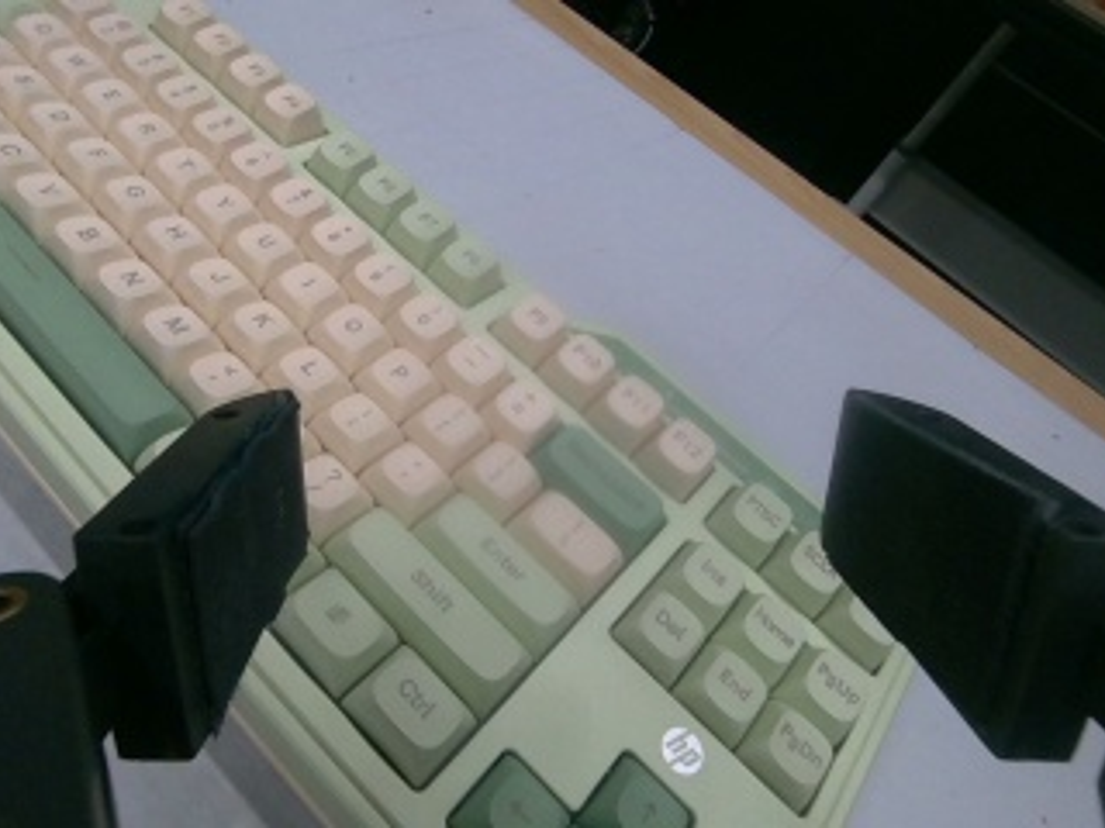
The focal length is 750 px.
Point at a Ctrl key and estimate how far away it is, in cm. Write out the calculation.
Position in the image: (412, 715)
Opposite edges: (374, 676), (447, 755)
Size in the image = sqrt((447 - 374)^2 + (755 - 676)^2) = 108 px
Physical size: about 2.1 cm
Depth = focal length * physical size / size in the image = 750 * 2.1 / 108 = 14.6 cm
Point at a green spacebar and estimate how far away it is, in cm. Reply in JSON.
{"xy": [98, 370], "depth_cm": 17.2}
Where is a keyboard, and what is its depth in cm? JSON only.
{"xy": [574, 646], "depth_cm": 17.3}
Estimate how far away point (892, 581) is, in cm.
8.9
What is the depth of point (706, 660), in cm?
17.6
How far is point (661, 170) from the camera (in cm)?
38.9
